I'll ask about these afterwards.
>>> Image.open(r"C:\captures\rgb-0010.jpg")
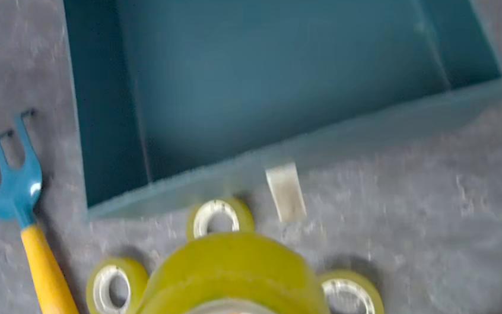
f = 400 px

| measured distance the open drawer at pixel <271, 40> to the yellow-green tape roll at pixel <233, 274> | 0.179 m |
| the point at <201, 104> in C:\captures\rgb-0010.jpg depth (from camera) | 0.237 m |
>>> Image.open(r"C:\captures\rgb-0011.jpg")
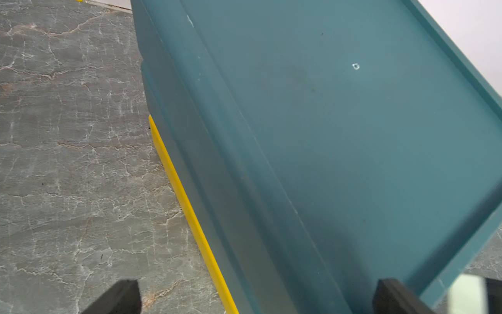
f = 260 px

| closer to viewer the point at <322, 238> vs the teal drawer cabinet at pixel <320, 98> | the point at <322, 238> |
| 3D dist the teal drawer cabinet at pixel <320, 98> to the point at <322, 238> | 0.064 m |
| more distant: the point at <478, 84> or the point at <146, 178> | the point at <146, 178> |
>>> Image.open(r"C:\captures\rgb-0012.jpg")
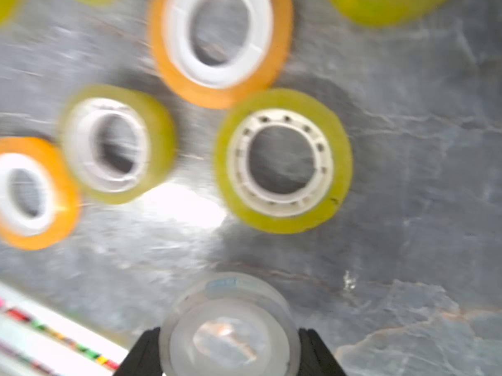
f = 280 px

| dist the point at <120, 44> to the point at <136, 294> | 0.111 m |
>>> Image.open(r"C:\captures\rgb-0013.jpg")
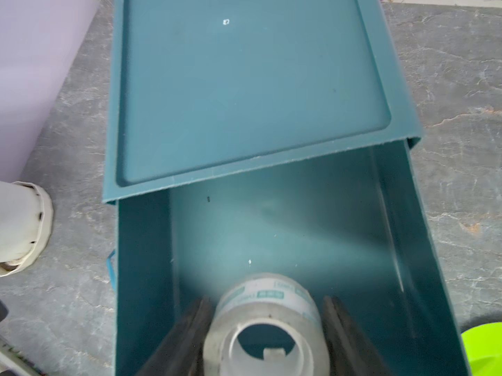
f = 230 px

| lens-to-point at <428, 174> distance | 0.298 m |
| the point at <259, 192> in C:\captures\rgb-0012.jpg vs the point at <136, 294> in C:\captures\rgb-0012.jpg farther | the point at <136, 294> in C:\captures\rgb-0012.jpg |
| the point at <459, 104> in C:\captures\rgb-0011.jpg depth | 0.159 m |
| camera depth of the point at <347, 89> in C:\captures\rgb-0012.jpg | 0.110 m |
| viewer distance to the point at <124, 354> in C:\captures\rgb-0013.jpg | 0.143 m |
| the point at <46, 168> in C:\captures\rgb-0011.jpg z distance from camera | 0.290 m |
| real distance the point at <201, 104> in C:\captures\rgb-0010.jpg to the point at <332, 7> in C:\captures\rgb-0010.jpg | 0.090 m |
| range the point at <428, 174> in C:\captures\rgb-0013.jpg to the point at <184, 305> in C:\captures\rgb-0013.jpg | 0.324 m |
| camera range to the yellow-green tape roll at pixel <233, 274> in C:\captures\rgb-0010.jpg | 0.072 m |
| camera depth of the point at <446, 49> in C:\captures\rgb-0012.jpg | 0.104 m |
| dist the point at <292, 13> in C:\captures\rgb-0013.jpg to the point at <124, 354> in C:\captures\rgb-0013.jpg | 0.214 m |
